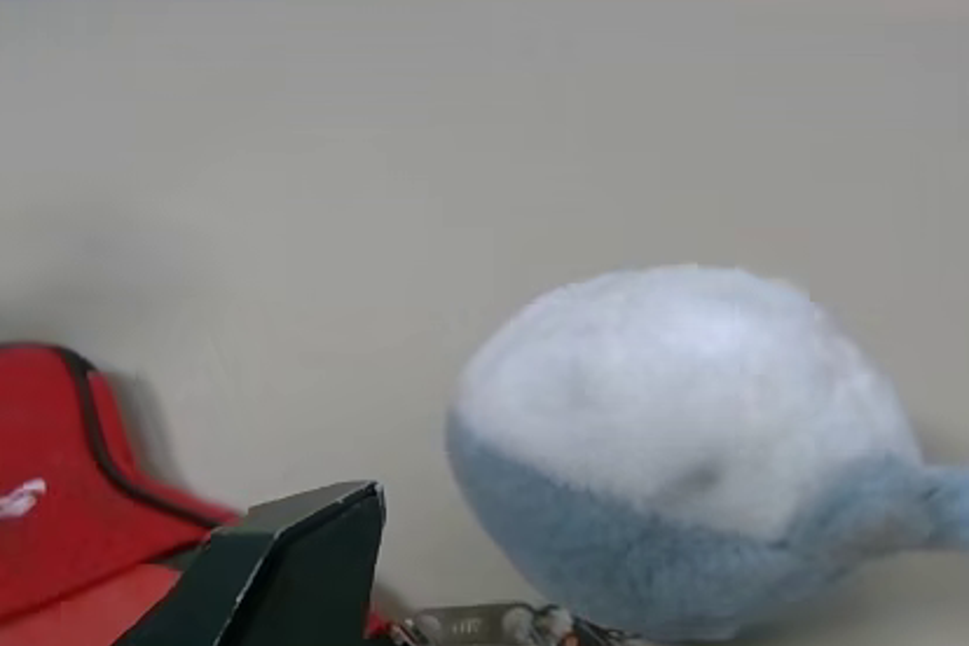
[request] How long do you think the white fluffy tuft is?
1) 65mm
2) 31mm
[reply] 1) 65mm
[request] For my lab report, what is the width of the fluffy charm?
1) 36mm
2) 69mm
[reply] 2) 69mm
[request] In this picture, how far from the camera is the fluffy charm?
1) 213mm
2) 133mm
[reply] 2) 133mm
